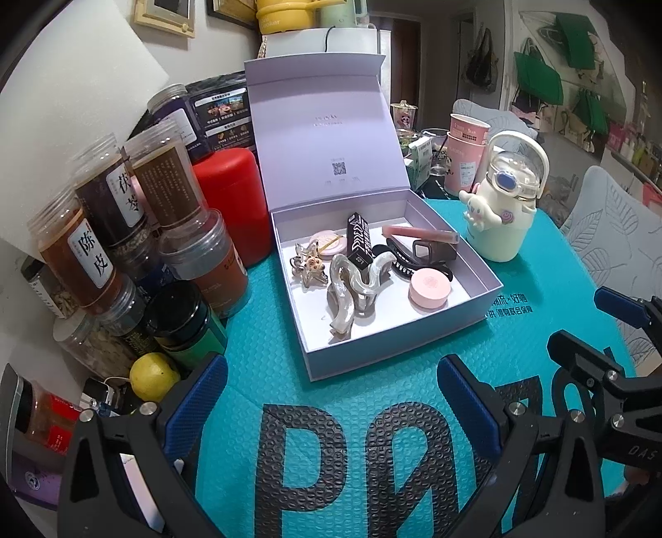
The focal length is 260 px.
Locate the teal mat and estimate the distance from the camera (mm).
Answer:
(372, 414), 207 mm

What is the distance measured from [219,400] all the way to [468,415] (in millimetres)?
230

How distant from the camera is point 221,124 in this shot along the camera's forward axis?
30.6 cm

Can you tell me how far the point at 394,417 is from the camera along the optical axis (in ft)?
0.67

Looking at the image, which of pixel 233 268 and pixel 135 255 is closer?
pixel 135 255

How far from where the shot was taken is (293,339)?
0.876 ft

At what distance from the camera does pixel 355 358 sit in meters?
0.22

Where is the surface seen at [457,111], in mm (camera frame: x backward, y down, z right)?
(-698, -621, 474)

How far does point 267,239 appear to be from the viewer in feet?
1.13

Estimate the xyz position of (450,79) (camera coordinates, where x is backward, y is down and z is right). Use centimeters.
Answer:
(-208.9, -242.7, 146.7)

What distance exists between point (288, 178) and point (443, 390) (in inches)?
12.66

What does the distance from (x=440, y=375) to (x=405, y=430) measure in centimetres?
12.9

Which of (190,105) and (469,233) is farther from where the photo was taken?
(469,233)

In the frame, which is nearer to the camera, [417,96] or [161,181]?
[161,181]

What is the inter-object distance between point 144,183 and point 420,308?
1.059 ft

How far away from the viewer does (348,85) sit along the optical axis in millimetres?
327

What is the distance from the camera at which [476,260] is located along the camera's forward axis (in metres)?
0.27

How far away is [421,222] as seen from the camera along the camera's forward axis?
36.1 centimetres
